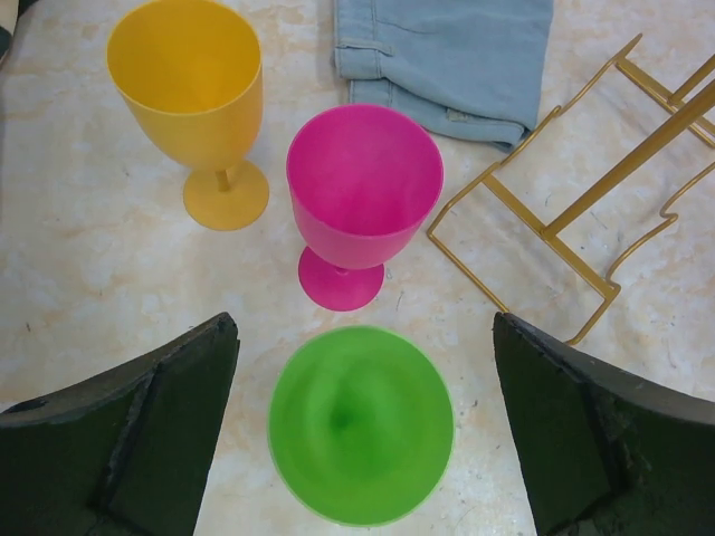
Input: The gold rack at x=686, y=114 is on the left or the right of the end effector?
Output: Right.
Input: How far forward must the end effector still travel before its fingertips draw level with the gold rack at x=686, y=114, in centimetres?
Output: ~13.0 centimetres.
